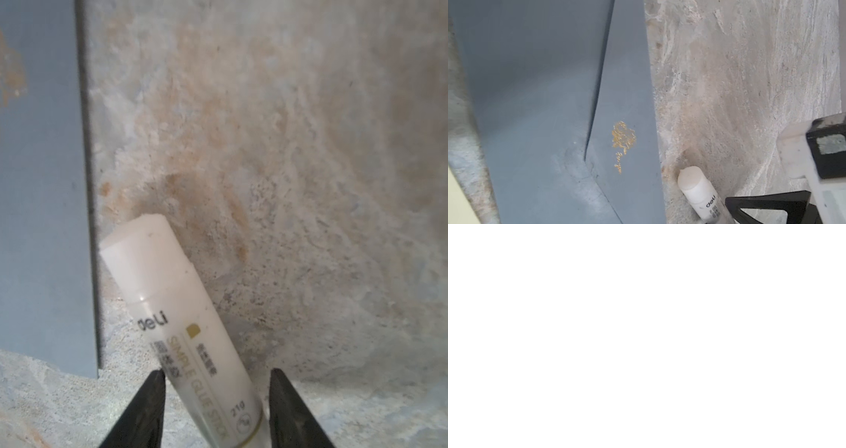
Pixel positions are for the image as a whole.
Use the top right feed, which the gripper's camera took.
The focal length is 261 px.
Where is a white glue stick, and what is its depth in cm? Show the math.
Position in the image: (703, 195)
Edges: (692, 208), (716, 191)
Apparent size = √((716 - 692)² + (208 - 191)²) = 29 px
True size ≈ 2.6 cm
Distance = focal length · true size / apparent size = 261 · 2.6 / 29 = 23.4 cm
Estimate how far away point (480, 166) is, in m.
0.134
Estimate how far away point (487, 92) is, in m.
0.132
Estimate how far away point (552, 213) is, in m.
0.158
